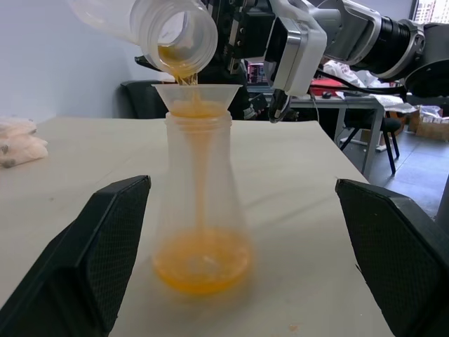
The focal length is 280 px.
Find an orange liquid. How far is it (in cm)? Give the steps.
Location: (184, 269)
Edge pixels: (153, 260), (250, 260)
Span in pixels = 250 - 153 = 97 px
True span: about 8.3 cm
Distance from the camera = focal length * true span / span in pixels = 280 * 8.3 / 97 = 24.0 cm
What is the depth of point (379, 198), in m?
0.075
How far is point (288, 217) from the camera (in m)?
0.309
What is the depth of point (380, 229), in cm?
7.4
